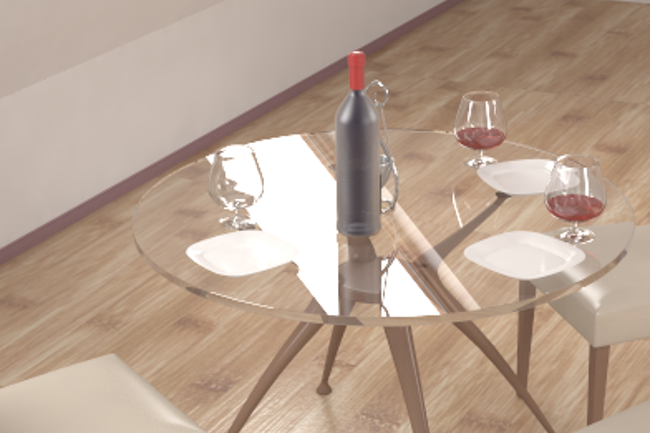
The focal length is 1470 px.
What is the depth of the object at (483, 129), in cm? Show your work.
Edge pixels: (477, 91), (477, 167)
Real span ≈ 19.8 cm
Span in pixels = 167 - 91 = 76 px
Depth = focal length × real span / span in pixels = 1470 × 19.8 / 76 = 383.0 cm
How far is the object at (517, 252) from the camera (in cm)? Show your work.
Edge pixels: (464, 254), (585, 254)
Real span ≈ 26.7 cm
Span in pixels = 585 - 464 = 121 px
Depth = focal length × real span / span in pixels = 1470 × 26.7 / 121 = 324.4 cm
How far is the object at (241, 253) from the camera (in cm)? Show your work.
Edge pixels: (197, 264), (289, 243)
Real span ≈ 21.6 cm
Span in pixels = √((289 - 197)² + (264 - 243)²) = 94 px
Depth = focal length × real span / span in pixels = 1470 × 21.6 / 94 = 337.8 cm
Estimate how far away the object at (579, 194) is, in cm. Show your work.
Edge pixels: (574, 154), (576, 245)
Real span ≈ 20.5 cm
Span in pixels = √((576 - 574)² + (245 - 154)²) = 91 px
Depth = focal length × real span / span in pixels = 1470 × 20.5 / 91 = 331.2 cm
